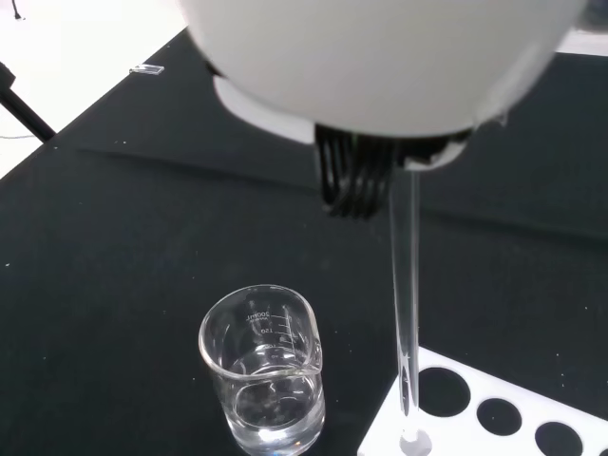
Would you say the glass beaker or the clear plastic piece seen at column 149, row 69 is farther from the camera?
the clear plastic piece

